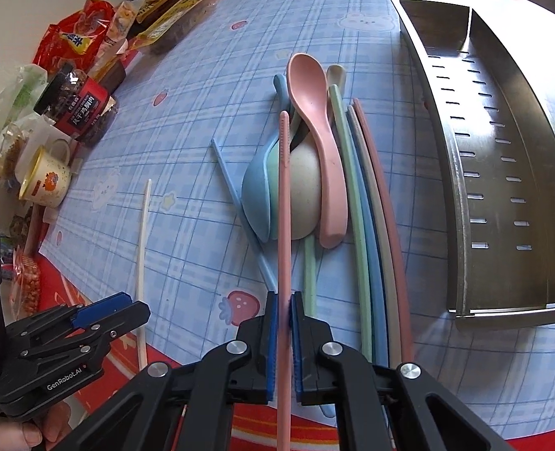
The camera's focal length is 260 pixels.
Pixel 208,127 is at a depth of 22.6cm.
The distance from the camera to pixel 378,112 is 16.8cm.
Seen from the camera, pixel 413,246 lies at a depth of 13.4cm.
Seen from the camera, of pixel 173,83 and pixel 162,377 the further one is pixel 173,83.
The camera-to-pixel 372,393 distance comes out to 5.2cm.
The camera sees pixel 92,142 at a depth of 32.7cm.
